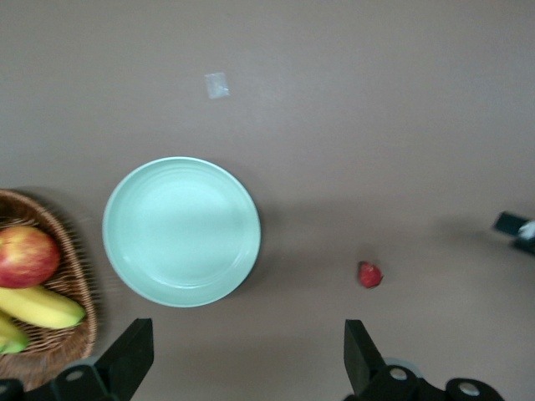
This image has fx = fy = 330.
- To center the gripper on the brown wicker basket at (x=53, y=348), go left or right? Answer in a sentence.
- Relative to the end effector, the brown wicker basket at (x=53, y=348) falls on the left.
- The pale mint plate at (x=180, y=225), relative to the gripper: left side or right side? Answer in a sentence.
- For alignment with the pale mint plate at (x=180, y=225), the direction of travel is left.
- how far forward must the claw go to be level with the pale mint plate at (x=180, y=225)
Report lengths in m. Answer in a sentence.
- Only counting the approach direction, the pale mint plate at (x=180, y=225) is forward of the fingertip plane by 0.263 meters.
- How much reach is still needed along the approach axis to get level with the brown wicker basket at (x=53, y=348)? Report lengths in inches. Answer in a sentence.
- For the fingertips to be even with the brown wicker basket at (x=53, y=348), the arm must advance 10.4 inches.
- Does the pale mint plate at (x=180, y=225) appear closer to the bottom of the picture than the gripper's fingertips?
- No.
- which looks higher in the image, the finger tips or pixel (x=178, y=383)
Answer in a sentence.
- The finger tips are higher in the image.
